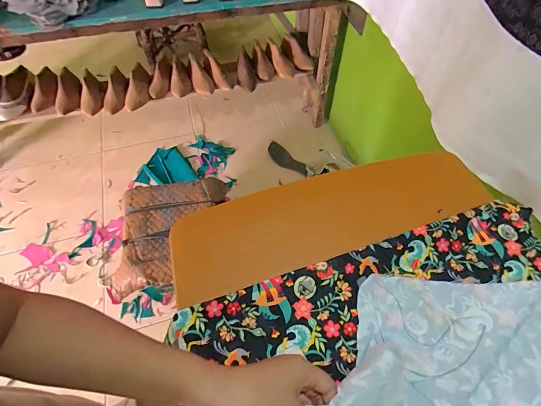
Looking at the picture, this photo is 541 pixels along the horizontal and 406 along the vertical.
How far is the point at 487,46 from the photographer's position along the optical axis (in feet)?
1.664

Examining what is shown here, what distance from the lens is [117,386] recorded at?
0.287 meters

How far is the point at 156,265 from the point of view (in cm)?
87.7

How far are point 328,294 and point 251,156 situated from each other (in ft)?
3.529

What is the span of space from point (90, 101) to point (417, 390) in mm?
1384

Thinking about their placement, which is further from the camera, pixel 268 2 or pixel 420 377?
pixel 268 2

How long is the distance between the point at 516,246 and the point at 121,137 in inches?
57.86

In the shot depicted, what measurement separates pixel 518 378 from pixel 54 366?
46.6cm

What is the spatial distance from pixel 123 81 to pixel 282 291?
141.5 cm

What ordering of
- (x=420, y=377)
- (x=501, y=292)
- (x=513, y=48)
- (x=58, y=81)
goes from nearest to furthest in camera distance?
(x=420, y=377) → (x=501, y=292) → (x=513, y=48) → (x=58, y=81)

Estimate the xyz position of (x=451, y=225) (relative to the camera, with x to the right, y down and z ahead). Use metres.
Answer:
(0.252, 0.031, 0.425)

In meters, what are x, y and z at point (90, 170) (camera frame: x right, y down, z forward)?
(-0.755, -0.138, 1.414)

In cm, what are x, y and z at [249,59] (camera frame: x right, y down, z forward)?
(-8.6, -60.7, 136.7)

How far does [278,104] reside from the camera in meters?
1.598

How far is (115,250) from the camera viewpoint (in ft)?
3.934

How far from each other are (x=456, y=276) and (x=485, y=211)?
0.113 m

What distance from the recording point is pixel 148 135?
1462 millimetres

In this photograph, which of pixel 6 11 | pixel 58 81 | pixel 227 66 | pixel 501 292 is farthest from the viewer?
pixel 227 66

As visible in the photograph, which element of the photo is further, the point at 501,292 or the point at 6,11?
the point at 6,11

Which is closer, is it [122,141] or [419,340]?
[419,340]

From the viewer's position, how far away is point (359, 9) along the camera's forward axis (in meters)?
0.998

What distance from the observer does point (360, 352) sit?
35.4cm

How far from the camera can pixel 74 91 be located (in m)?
1.282
